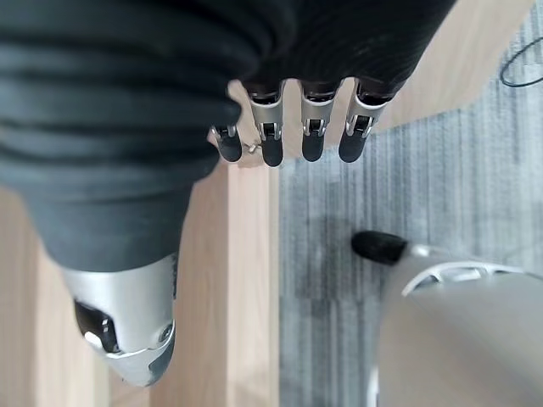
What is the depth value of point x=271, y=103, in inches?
5.1 in
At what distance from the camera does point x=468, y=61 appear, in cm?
38.7 cm
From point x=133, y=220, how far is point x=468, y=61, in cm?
51.6 cm
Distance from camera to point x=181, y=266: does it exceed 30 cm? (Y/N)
Y
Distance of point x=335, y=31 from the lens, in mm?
69 mm
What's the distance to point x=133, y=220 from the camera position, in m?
0.052 m
